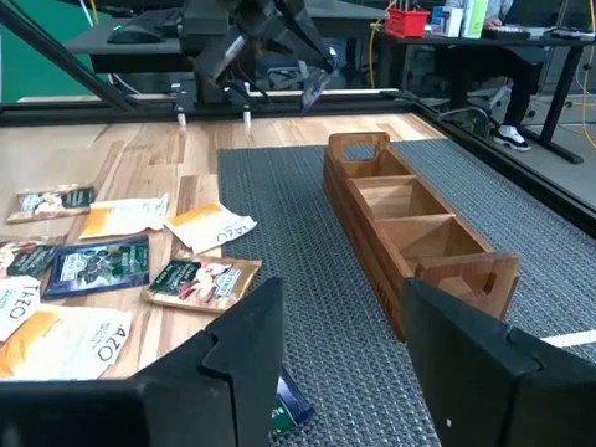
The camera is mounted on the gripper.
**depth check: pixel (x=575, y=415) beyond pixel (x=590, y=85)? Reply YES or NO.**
NO

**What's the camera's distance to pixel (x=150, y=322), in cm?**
28.8

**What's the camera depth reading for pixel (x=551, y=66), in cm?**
347.0

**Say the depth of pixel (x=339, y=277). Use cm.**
33.4

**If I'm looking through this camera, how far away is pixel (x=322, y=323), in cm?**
29.0

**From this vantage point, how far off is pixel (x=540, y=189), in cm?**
45.2

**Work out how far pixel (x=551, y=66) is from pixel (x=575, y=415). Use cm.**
432.1

